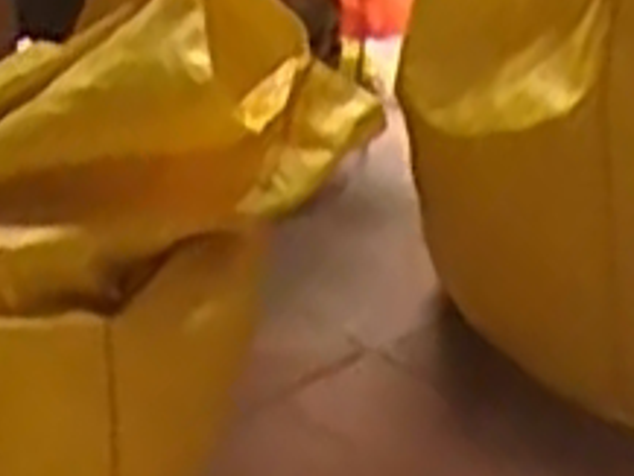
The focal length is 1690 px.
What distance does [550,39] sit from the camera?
4.122 feet

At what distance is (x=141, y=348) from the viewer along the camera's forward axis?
108.0 cm

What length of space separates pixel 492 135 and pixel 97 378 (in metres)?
0.369

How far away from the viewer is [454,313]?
54.66 inches

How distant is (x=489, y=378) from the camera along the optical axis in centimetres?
133.6

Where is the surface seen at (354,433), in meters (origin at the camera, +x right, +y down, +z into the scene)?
(0.029, 0.150, 1.303)

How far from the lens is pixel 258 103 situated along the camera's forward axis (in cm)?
113.7

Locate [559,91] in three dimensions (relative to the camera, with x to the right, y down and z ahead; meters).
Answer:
(0.175, -0.106, 1.234)

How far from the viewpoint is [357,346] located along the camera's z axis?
54.31 inches

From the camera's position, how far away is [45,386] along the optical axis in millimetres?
1062

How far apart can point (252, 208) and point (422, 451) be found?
0.266 m

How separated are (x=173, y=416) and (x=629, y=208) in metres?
0.382

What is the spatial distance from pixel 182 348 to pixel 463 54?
33.5 cm

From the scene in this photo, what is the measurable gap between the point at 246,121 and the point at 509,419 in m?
0.350

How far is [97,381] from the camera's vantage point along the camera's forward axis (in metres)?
1.057

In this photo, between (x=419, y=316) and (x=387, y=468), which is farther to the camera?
(x=419, y=316)

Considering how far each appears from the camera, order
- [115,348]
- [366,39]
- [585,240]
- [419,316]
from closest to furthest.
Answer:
[115,348] < [585,240] < [419,316] < [366,39]

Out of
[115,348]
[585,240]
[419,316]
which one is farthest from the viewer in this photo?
[419,316]

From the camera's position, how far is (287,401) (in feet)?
4.325

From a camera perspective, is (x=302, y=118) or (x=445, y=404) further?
(x=445, y=404)

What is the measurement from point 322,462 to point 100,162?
0.331 m

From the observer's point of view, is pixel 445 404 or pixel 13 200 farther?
pixel 445 404

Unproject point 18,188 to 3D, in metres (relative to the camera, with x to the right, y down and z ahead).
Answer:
(-0.190, -0.032, 1.068)
